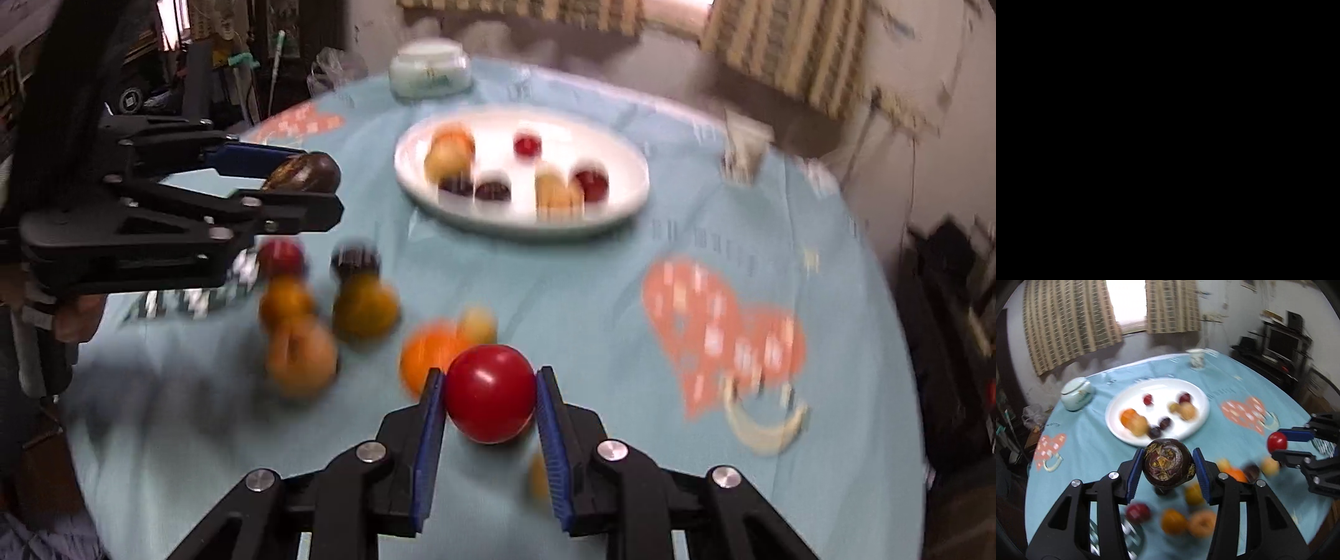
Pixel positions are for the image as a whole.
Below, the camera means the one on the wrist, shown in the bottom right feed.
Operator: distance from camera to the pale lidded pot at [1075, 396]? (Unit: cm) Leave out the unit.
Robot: 36.0
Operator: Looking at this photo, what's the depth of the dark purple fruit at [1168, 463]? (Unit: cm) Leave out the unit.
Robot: 10.1
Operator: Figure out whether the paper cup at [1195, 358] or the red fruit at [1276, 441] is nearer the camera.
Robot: red fruit
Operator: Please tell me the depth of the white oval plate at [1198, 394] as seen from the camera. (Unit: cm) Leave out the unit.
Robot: 34.4
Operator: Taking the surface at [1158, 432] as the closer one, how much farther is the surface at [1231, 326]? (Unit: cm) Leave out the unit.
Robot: 77.2
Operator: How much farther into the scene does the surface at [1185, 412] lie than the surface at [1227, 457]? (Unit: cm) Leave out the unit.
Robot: 5.7
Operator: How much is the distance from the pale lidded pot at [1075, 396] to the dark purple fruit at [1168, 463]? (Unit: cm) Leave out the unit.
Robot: 41.5
